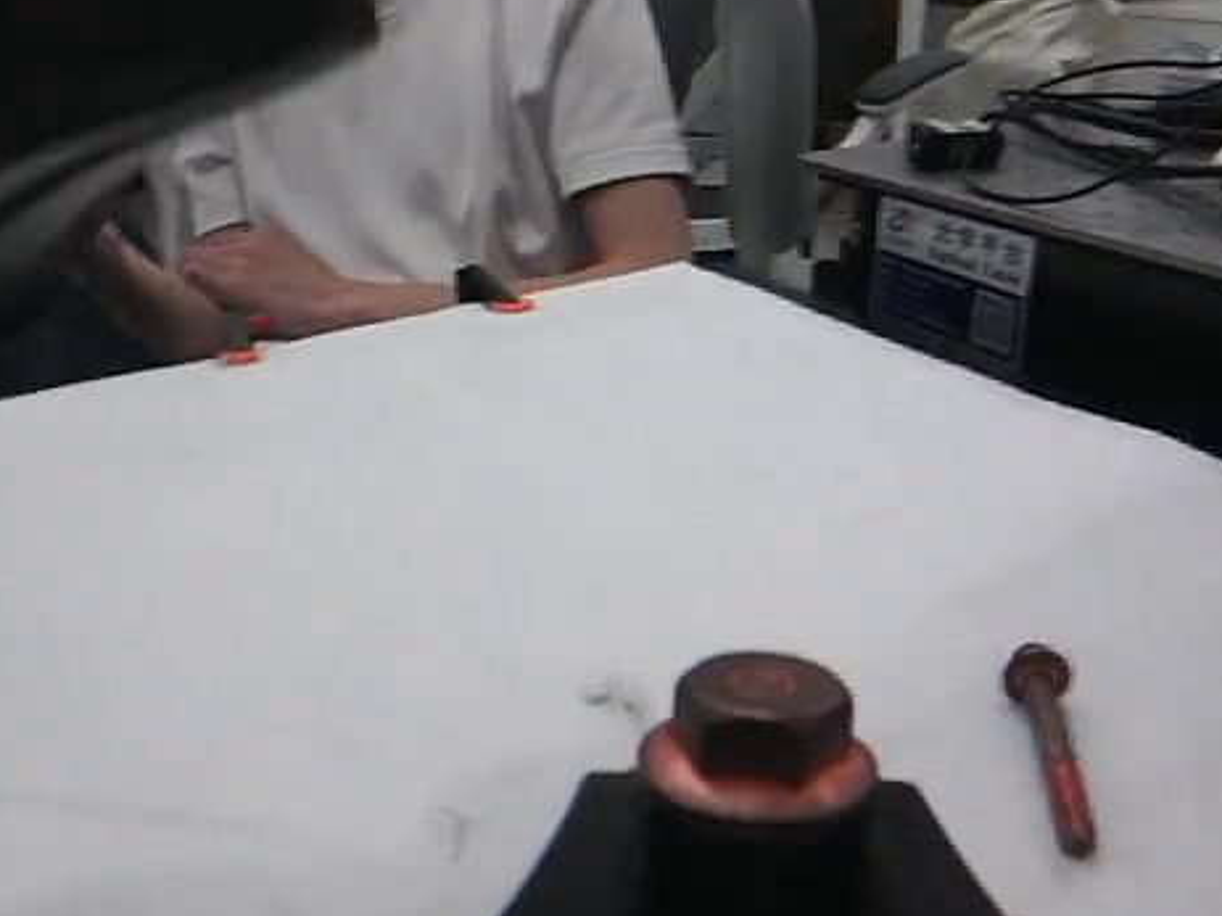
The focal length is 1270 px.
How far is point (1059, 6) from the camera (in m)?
3.299
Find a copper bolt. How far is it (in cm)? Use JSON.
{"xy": [1035, 677], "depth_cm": 36.8}
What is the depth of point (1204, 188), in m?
0.677
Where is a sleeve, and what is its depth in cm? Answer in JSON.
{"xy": [613, 104], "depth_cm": 100.8}
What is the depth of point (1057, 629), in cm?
41.1
